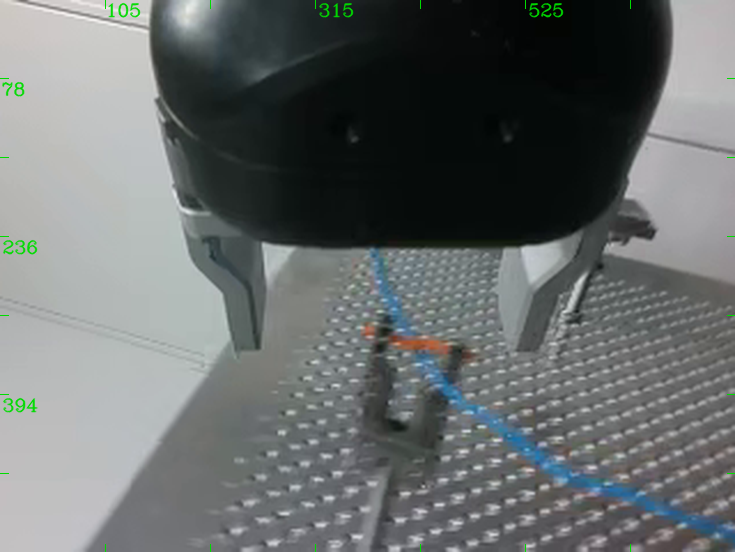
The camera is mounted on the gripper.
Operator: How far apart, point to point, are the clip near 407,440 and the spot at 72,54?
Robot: 49.1 inches
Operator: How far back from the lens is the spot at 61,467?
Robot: 49.2 inches
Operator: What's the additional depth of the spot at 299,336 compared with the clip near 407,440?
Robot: 10.5 inches
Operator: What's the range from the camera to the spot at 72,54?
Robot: 49.9 inches
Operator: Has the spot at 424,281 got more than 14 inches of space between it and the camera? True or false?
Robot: true
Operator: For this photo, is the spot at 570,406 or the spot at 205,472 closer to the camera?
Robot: the spot at 205,472
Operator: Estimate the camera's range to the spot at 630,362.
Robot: 22.6 inches
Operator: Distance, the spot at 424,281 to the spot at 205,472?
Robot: 11.8 inches
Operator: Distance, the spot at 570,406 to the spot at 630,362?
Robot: 3.8 inches
